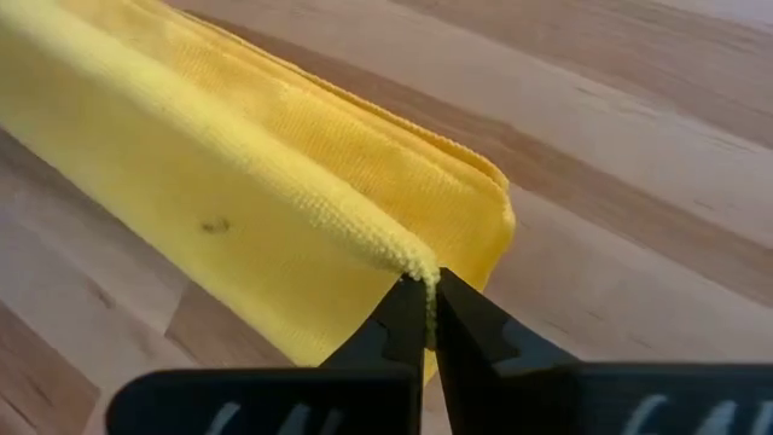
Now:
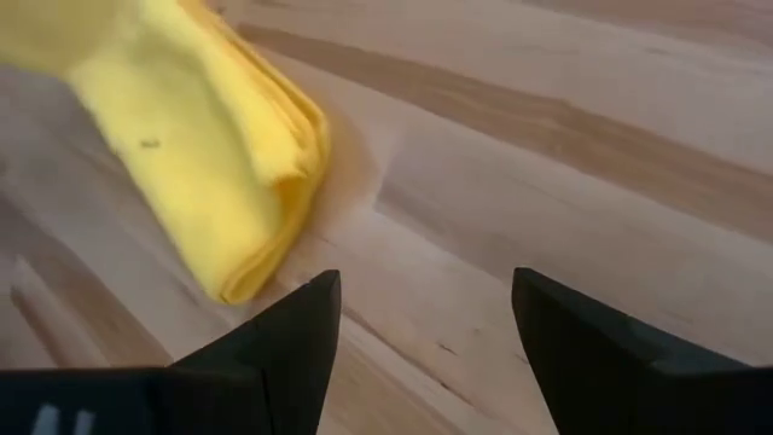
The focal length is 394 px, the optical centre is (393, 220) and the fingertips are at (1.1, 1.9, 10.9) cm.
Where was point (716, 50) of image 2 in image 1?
[629, 96]
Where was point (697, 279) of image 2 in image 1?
[610, 285]
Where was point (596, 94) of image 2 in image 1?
[534, 121]
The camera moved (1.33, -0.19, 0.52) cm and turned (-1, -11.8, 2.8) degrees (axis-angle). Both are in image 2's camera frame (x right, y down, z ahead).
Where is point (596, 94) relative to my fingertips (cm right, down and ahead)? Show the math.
In image 1: (534, 121)
Lens distortion: small
With the camera's turn undone = (534, 121) rotated by (1, 11.8, -2.8) degrees = (629, 93)
Parallax in x = 629 − 596 = 33 px
Pixels from centre = 629 − 393 = 236 px
Depth = (focal length × move right − pixels from centre × move ahead) ÷ parallax = (394 × 1.33 − 236 × 0.52) ÷ 33 = (524.02 − 122.72) ÷ 33 = 401.3 ÷ 33 = 12.2 cm
Right of the camera = (x − centre x) × depth ÷ focal length = (596 − 393) × 12.2 ÷ 394 = 6.3 cm
Down from the camera = (y − centre y) × depth ÷ focal length = (94 − 220) × 12.2 ÷ 394 = -3.9 cm
Offset = (right, down, depth) − fingertips = (6.3, -3.9, 12.2) − (1.1, 1.9, 10.9) = (5.2, -5.8, 1.3) cm
Between the fingers? no
